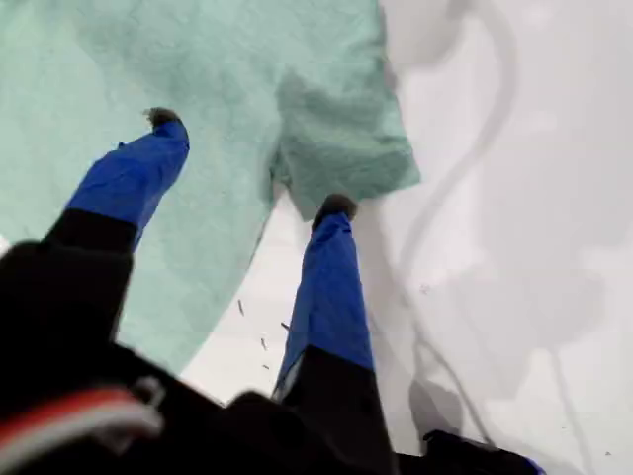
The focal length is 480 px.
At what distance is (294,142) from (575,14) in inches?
6.04

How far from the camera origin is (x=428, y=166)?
273 millimetres

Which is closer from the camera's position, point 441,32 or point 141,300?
point 441,32

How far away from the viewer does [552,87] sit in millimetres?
245

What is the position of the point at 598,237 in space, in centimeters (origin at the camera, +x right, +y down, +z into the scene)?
(14.8, 0.0, 25.4)

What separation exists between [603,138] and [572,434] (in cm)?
16.8

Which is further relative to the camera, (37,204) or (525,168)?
(37,204)

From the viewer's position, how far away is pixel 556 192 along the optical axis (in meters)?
0.255

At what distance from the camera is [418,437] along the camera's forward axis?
12.43 inches

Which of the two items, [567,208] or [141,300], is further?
[141,300]

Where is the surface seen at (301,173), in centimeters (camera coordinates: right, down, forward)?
(-0.7, -3.8, 28.7)

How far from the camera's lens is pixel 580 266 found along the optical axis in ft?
0.852

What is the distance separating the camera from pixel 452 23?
0.822 ft

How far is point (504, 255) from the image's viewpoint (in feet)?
0.889

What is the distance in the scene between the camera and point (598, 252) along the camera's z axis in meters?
0.255

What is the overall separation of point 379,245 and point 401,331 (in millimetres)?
56

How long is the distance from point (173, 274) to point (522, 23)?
265 mm

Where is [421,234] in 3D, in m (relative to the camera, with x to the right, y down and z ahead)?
(0.063, -0.002, 0.284)

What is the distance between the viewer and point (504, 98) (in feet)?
0.829

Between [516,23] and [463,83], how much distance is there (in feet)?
0.119
